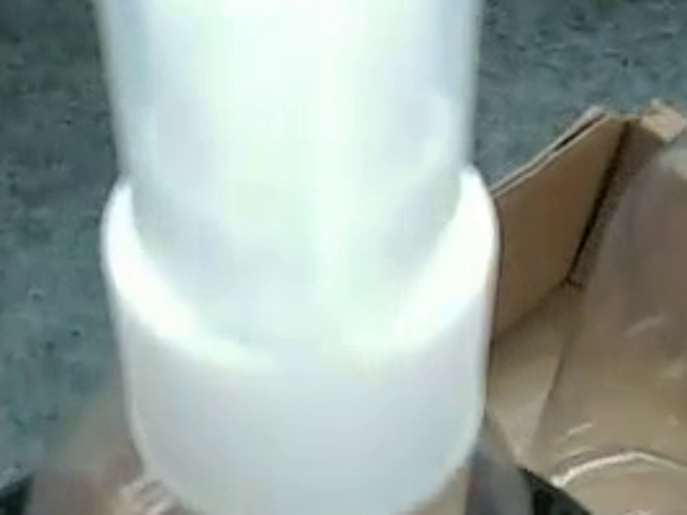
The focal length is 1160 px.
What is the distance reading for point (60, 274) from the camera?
0.697 feet

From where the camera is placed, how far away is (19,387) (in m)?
0.199

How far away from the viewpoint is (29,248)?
0.216 metres

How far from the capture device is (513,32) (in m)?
0.250

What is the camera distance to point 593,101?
9.43 inches

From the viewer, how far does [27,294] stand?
0.210 m
